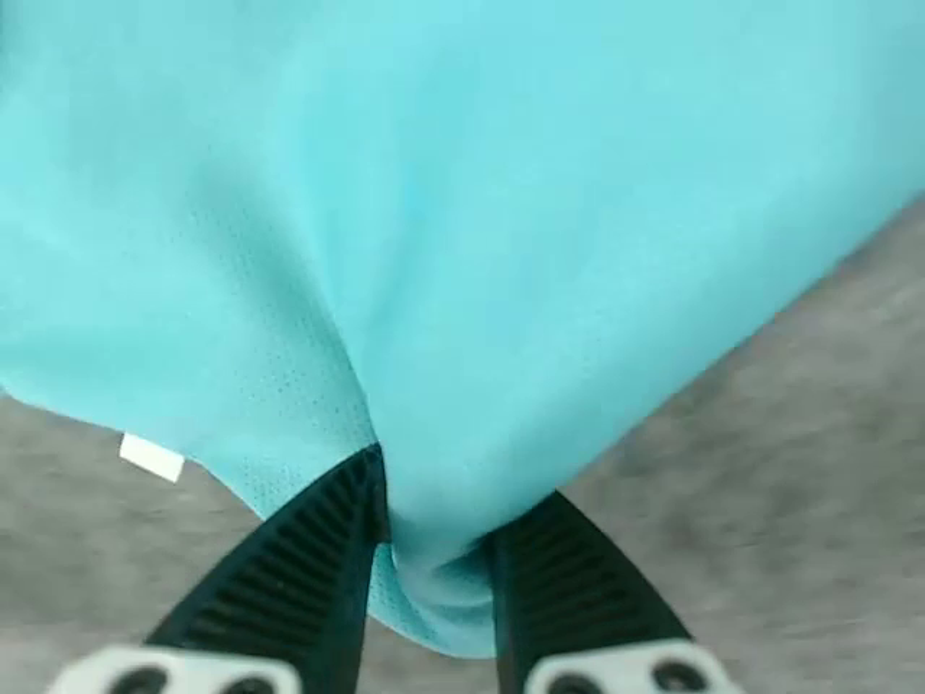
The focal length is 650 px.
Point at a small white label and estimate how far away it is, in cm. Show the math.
Pixel: (152, 457)
Edge pixels: (120, 443), (181, 471)
Size in pixels = sqrt((181 - 120)^2 + (471 - 443)^2) = 67 px
True size ≈ 1.8 cm
Depth = focal length * true size / size in pixels = 650 * 1.8 / 67 = 17.5 cm
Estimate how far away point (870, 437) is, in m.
0.15
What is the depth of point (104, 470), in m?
0.18
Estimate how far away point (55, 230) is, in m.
0.14
